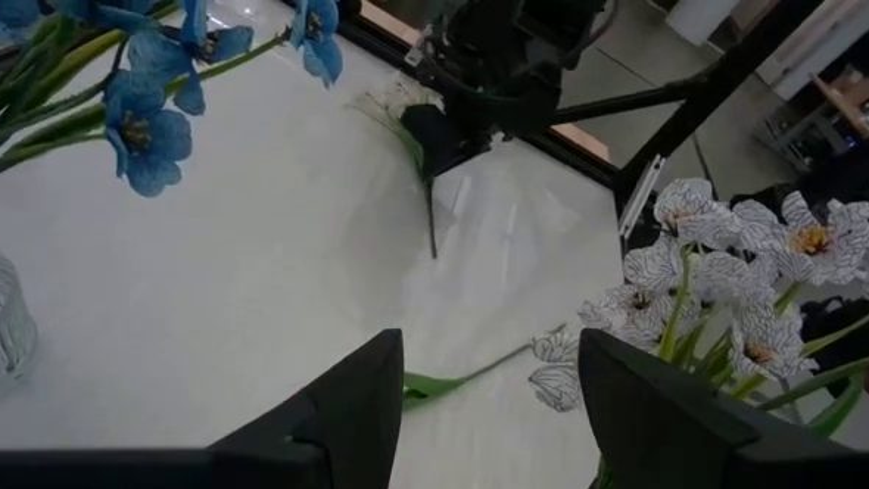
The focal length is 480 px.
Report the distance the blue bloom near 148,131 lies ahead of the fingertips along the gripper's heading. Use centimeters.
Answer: Around 4.0 centimeters to go.
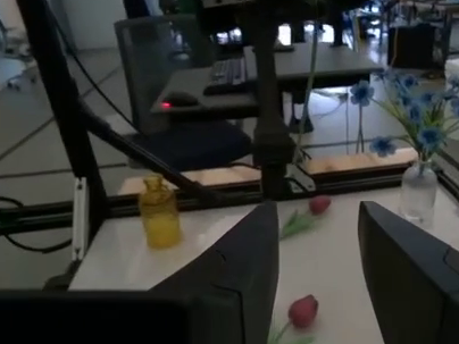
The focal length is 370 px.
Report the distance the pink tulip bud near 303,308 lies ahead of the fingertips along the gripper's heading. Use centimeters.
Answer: Around 29.0 centimeters to go.
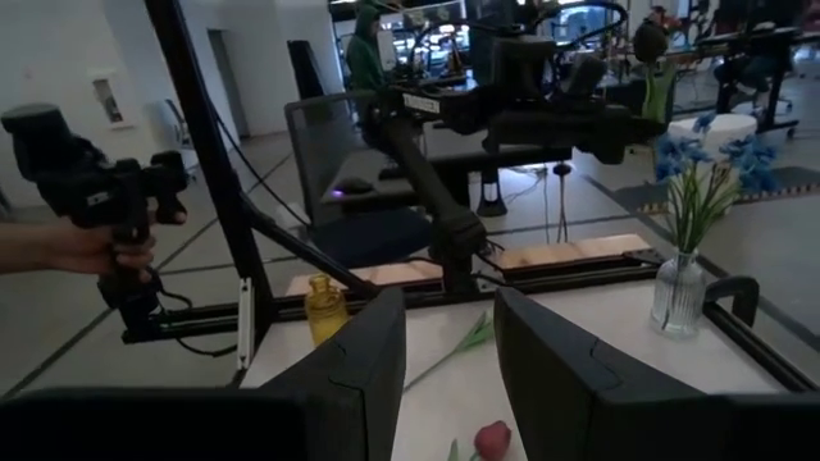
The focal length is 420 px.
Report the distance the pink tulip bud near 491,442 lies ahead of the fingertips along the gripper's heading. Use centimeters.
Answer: Around 24.9 centimeters to go.
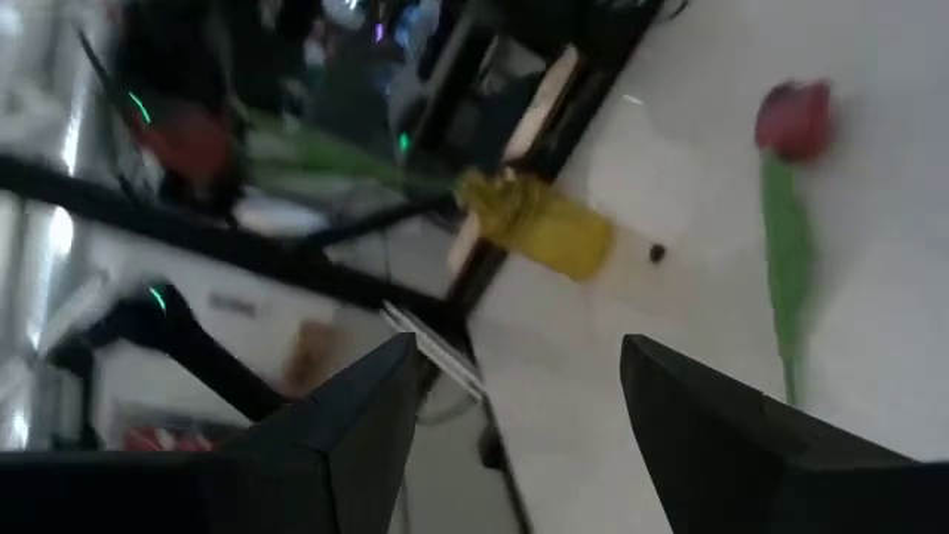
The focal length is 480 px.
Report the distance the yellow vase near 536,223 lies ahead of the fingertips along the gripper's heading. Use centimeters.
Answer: Around 25.6 centimeters to go.
